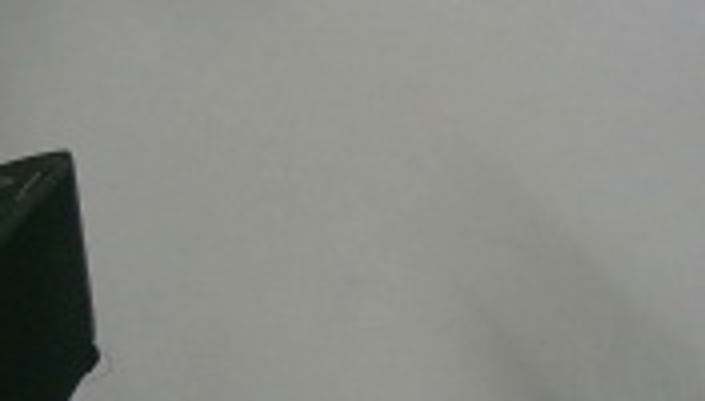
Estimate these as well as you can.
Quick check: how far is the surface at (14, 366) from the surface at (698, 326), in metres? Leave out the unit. 0.138
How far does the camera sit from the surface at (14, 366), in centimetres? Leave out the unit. 8.0
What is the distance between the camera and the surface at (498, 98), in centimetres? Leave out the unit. 22.0
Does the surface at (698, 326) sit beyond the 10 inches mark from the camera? No
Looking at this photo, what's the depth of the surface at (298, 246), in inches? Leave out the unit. 8.4
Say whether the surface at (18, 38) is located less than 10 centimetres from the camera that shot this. No
